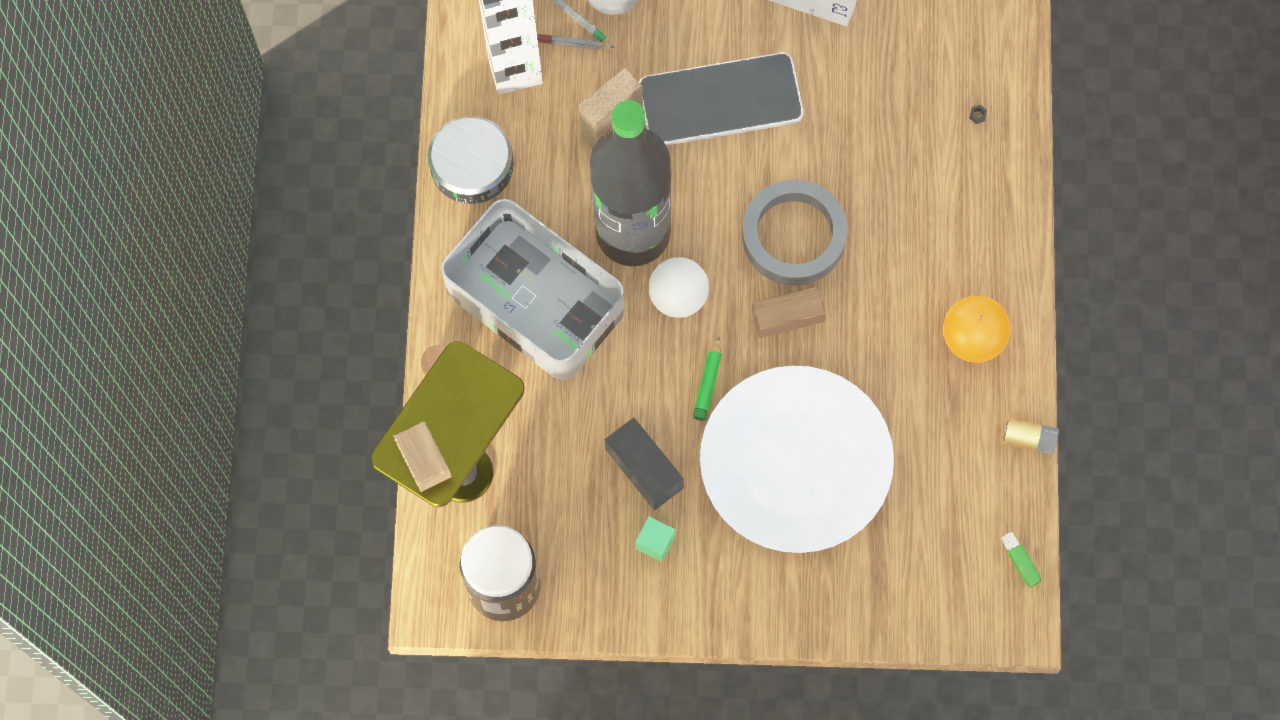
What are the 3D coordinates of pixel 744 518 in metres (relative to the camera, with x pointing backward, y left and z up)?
(-2.509, -0.101, -0.153)

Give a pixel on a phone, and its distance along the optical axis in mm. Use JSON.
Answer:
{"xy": [722, 99], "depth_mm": 2648}

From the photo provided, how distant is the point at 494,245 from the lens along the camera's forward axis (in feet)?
8.561

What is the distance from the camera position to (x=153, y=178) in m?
2.959

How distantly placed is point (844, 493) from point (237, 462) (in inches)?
48.52

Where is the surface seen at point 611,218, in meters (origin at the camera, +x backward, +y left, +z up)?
(-2.487, 0.027, 0.136)

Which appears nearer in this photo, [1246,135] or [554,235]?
[554,235]

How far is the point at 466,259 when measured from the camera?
2.600 metres

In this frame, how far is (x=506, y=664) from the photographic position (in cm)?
342.3

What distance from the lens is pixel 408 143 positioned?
143.46 inches

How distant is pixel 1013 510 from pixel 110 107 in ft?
3.384

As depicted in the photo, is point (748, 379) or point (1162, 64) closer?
point (748, 379)

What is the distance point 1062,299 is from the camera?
356.3 cm

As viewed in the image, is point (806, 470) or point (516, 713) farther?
point (516, 713)

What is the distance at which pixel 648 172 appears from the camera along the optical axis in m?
2.406

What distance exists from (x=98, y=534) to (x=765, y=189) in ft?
2.600

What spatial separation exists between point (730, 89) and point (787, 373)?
312 millimetres

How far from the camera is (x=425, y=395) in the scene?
7.788 ft
